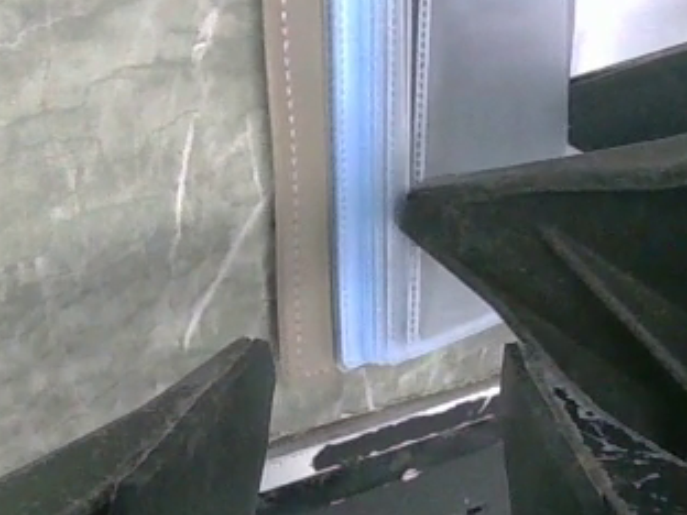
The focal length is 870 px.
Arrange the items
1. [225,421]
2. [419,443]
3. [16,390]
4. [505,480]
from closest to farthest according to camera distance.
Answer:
[225,421] < [16,390] < [419,443] < [505,480]

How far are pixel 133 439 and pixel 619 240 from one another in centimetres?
9.0

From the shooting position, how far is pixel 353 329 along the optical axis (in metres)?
0.215

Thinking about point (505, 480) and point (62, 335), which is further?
point (505, 480)

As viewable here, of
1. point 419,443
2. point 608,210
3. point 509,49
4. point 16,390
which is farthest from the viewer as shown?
point 419,443

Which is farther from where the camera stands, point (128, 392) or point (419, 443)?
point (419, 443)

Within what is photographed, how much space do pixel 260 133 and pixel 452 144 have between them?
46mm

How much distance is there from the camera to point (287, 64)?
189 millimetres

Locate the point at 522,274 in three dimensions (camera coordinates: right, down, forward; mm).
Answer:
(36, 3, 169)

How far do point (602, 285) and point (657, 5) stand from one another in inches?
4.69

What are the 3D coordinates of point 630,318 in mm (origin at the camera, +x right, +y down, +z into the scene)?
(52, 11, 151)

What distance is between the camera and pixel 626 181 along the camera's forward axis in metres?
0.140

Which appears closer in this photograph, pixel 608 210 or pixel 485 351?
pixel 608 210

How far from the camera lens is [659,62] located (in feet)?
0.657

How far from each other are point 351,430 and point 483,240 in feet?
0.255

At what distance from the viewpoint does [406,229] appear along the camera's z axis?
0.186m

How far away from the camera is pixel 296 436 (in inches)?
8.59

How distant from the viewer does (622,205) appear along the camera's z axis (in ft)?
0.480

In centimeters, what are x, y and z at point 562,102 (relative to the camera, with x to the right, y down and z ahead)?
(5.6, -4.0, 21.8)

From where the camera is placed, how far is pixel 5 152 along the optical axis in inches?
6.52

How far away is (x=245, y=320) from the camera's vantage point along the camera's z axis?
20.2cm

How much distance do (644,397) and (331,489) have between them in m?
0.097
